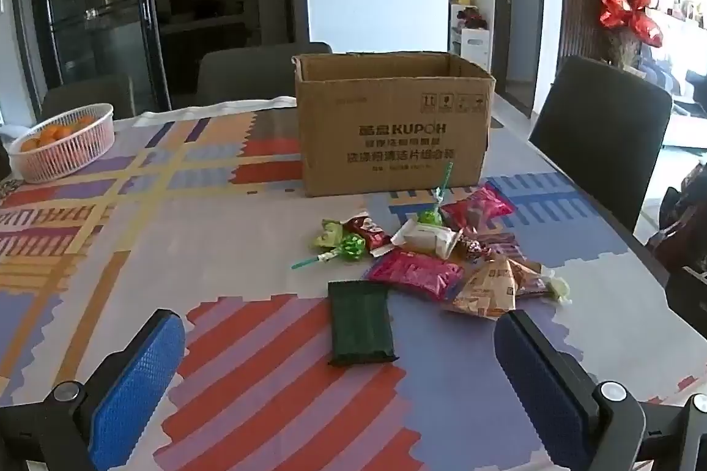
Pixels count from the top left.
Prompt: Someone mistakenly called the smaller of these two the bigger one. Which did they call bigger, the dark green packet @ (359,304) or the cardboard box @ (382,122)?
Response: the dark green packet

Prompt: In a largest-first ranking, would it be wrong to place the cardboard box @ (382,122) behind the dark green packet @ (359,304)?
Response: yes

